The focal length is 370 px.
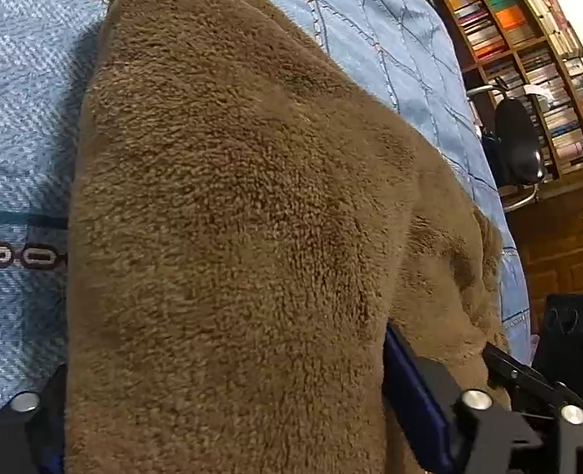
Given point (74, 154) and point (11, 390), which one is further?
point (74, 154)

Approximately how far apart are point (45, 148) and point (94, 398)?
0.302 ft

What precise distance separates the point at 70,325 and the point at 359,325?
0.07 m

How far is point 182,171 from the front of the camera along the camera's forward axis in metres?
0.08

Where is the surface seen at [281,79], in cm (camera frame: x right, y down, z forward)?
(-0.2, -4.6, 10.2)

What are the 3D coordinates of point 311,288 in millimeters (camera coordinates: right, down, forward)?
(5, 12, 84)

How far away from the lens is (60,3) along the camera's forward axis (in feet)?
0.38

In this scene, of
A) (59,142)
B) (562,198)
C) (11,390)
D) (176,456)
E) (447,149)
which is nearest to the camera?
(176,456)

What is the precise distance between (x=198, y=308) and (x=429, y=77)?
62.7 cm

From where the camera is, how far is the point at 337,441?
0.08 m

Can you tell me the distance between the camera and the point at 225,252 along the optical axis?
0.08 metres

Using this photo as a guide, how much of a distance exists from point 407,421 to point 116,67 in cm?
12.0

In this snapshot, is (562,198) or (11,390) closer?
(11,390)

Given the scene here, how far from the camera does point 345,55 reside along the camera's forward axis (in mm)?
335

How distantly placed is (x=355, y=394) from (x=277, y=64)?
0.306 feet

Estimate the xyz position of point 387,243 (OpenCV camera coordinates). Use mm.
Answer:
(29, 2, 110)

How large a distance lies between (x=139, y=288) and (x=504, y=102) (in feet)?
6.61

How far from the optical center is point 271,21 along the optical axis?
4.36 inches

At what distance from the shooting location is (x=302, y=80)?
0.11 m

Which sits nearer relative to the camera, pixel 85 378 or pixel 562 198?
pixel 85 378

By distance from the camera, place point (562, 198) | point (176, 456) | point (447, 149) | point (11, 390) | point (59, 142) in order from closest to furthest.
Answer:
point (176, 456)
point (11, 390)
point (59, 142)
point (447, 149)
point (562, 198)

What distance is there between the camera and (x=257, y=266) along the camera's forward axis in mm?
78

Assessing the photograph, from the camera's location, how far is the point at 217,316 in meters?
0.07
